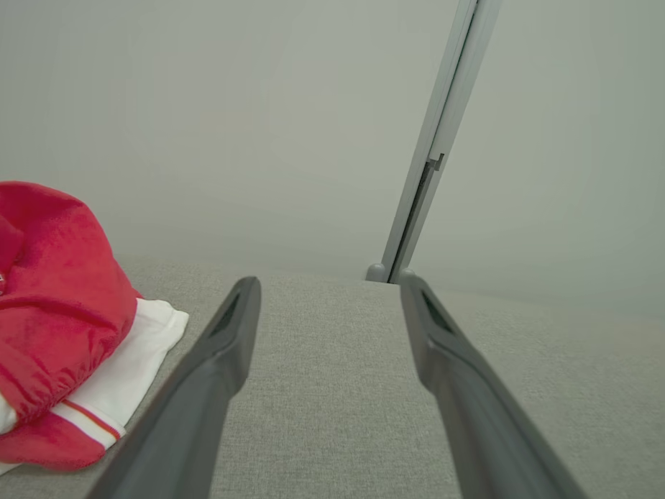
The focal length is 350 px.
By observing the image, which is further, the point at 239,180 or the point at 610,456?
the point at 239,180

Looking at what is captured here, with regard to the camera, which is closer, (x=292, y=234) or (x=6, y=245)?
(x=6, y=245)

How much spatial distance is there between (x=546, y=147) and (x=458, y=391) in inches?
31.61

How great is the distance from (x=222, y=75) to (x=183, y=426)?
0.677 meters

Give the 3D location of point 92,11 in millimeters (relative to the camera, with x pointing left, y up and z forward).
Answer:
(389, 386, 570)

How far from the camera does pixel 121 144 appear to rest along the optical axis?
2.182 ft

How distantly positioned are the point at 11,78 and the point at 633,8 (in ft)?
3.612

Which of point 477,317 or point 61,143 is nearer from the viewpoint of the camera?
point 477,317

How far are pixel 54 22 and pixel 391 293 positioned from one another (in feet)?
2.271

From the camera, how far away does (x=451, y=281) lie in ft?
2.782

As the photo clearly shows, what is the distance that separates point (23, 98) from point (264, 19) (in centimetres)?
44.8

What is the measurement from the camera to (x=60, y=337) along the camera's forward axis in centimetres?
21.1

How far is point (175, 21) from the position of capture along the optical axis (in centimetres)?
58.7

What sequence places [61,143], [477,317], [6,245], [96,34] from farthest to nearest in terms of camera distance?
1. [61,143]
2. [96,34]
3. [477,317]
4. [6,245]

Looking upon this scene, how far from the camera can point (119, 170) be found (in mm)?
686

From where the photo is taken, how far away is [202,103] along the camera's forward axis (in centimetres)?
64.4

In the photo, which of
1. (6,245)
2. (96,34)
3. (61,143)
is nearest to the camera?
(6,245)

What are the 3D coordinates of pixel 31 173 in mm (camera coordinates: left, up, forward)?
(577, 146, 671)

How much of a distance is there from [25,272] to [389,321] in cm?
31.2

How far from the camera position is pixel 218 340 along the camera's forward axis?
0.269 ft

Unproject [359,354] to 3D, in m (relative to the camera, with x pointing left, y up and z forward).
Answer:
(-0.025, -0.097, 0.320)

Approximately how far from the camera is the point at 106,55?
0.600 meters

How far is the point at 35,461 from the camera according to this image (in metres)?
0.179
